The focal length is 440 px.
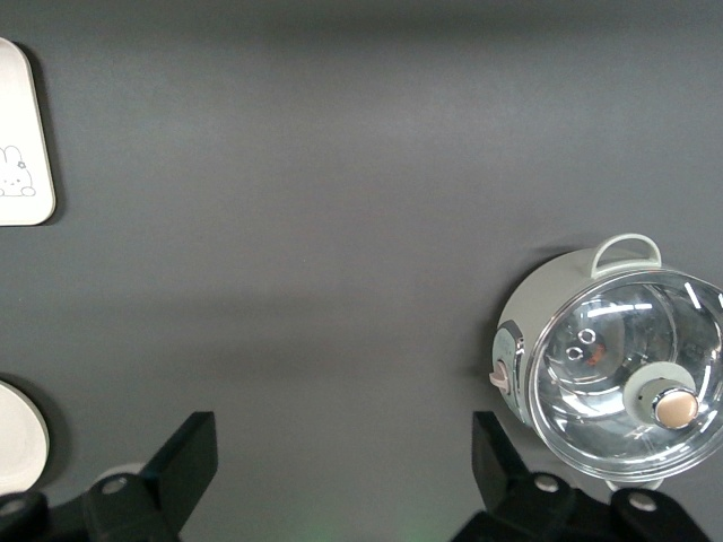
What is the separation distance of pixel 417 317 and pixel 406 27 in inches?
14.18

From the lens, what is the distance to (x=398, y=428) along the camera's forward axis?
628mm

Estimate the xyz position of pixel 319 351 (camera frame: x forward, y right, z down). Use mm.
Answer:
(604, -62, 109)

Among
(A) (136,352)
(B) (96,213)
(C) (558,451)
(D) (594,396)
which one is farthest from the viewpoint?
(A) (136,352)

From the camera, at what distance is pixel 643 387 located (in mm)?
429

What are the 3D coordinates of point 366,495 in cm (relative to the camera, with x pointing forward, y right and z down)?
(65.2, 0.3, 33.4)

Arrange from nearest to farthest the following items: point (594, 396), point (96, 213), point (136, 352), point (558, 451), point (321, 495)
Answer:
1. point (558, 451)
2. point (594, 396)
3. point (96, 213)
4. point (136, 352)
5. point (321, 495)

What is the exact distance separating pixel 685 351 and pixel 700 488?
0.979ft

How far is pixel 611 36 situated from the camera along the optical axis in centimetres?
51.2

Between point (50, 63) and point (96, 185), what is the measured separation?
0.494 ft

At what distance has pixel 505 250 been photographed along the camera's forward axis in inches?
22.43

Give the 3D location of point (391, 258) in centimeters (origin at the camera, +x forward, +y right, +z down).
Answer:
(57.4, 3.5, -1.9)

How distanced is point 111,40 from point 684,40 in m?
0.681

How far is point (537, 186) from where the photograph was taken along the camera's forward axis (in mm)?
551

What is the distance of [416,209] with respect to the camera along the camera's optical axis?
0.559m

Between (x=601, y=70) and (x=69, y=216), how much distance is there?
693 mm

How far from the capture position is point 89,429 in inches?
24.96

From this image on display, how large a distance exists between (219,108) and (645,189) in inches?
21.41

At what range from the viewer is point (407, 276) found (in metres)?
0.579

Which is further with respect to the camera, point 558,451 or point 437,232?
point 437,232

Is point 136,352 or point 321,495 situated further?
point 321,495

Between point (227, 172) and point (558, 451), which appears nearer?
point (558, 451)

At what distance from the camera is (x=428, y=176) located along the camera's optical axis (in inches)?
21.66
